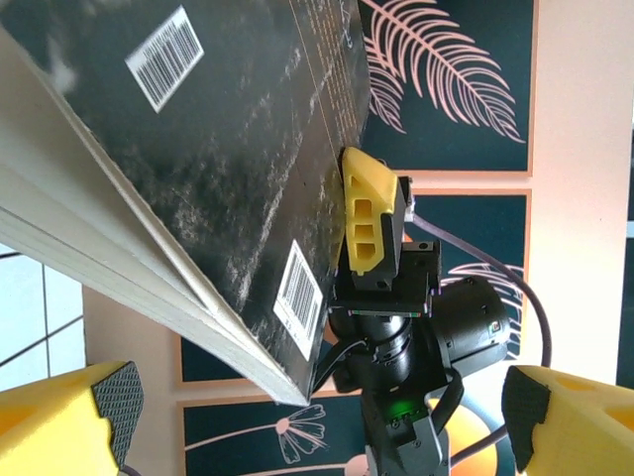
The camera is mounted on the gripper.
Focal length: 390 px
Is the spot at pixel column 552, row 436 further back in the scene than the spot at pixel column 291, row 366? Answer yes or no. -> No.
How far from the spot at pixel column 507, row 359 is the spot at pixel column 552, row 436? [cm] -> 72.9 centimeters.
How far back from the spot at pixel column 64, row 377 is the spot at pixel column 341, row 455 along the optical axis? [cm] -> 61.3 centimeters.
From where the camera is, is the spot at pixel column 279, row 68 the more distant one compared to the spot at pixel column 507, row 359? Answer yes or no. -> No.
